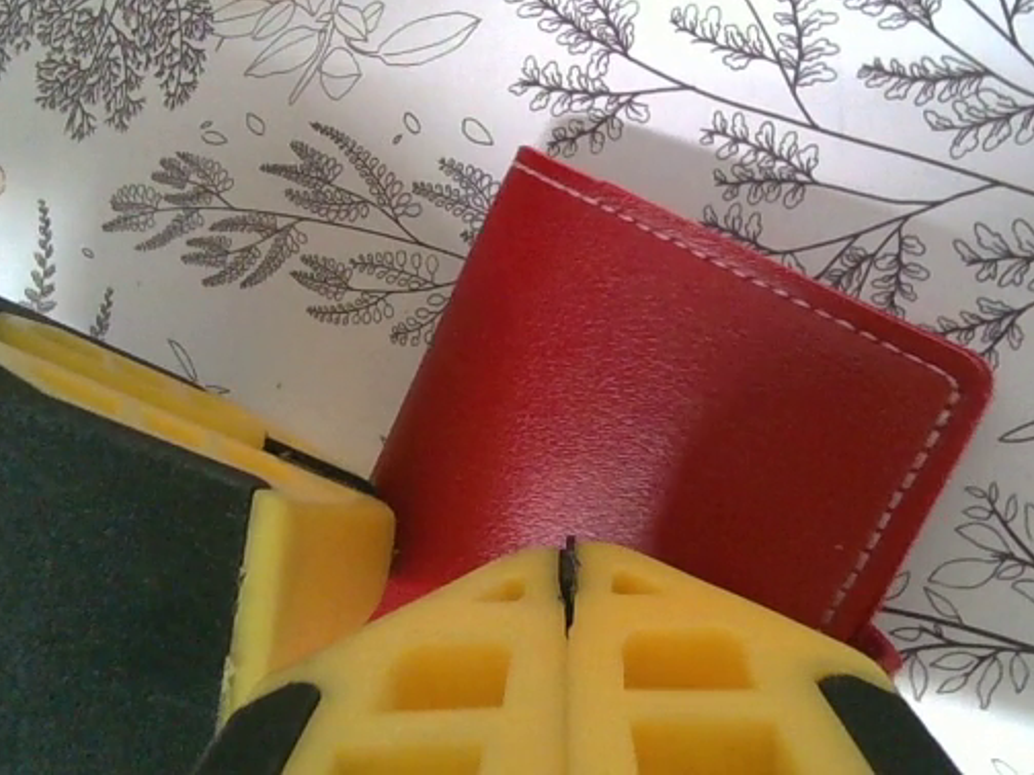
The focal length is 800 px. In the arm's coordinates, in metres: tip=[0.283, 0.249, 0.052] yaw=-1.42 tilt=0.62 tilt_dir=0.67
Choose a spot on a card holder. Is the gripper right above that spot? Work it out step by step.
Card holder: pixel (694, 409)
Going straight down, the gripper lands at: (606, 553)
Error right in the picture ≈ 0.013 m
Error up in the picture ≈ 0.020 m
Picture right, in the arm's axes = (cos(yaw), sin(yaw)) = (cos(-1.42), sin(-1.42)) = (0.150, -0.989)
Picture up, in the arm's axes = (-sin(yaw), cos(yaw)) = (0.989, 0.150)
Move = error right × picture right + error up × picture up = 0.013 × (0.150, -0.989) + 0.020 × (0.989, 0.150) = (0.022, -0.010) m
Target = tip + move = (0.283, 0.249) + (0.022, -0.010) = (0.305, 0.239) m
Distance to move = √(0.022² + (-0.010)²) = 0.024 m
Lined up (within 0.02 m)? 0.024 ≥ 0.02, so no
